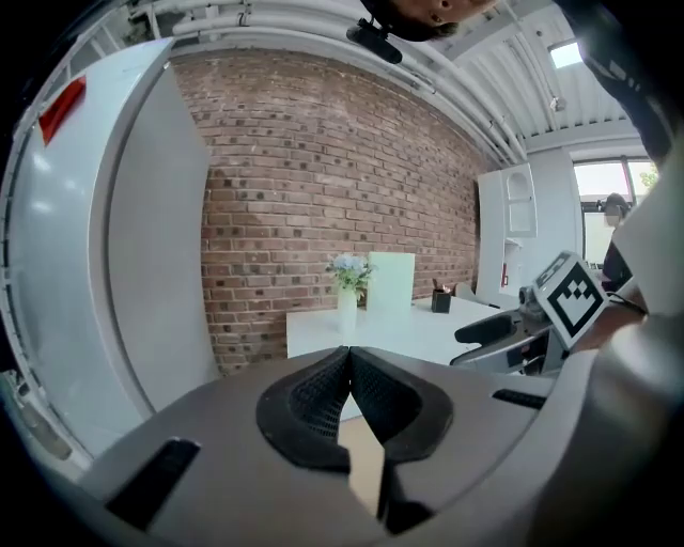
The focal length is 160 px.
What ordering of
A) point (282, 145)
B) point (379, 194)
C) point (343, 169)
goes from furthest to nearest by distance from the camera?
point (379, 194)
point (343, 169)
point (282, 145)

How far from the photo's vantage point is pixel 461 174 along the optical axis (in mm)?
1126

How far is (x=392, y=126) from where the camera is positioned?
814 mm

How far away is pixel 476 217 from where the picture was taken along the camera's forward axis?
1277 mm

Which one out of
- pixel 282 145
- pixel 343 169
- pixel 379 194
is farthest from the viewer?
pixel 379 194

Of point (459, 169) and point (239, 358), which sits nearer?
point (239, 358)

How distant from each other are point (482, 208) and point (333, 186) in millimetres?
1421

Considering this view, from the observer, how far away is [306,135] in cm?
64.7

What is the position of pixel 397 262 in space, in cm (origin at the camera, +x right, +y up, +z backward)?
(26.1, 5.7, -77.4)

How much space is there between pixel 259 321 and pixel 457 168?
6.133 ft

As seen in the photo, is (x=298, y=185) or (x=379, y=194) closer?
(x=298, y=185)

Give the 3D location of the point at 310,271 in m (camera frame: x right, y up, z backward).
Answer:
(-0.162, 0.009, -0.762)

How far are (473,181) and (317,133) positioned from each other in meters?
1.55

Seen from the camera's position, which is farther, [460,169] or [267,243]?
[460,169]

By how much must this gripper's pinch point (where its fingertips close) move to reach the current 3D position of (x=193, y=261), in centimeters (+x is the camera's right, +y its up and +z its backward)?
(-55.4, 9.9, -35.0)

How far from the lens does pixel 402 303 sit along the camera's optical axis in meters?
0.80

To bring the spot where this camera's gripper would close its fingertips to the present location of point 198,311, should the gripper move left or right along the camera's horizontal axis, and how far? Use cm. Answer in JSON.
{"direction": "left", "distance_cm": 55.8}

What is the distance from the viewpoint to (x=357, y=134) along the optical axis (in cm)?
74.1

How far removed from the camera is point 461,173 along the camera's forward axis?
3.686 feet

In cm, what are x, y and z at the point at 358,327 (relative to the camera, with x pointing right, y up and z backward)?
(5.7, -21.5, -62.4)

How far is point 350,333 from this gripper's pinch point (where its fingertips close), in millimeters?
489

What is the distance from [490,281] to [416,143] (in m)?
1.31

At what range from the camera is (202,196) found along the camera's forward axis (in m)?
0.47

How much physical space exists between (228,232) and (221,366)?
2.189ft

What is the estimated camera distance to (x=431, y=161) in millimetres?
969

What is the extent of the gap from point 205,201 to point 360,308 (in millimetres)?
910

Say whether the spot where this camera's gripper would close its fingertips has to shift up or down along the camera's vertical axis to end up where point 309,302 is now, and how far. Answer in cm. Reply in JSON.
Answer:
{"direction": "down", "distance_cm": 9.1}
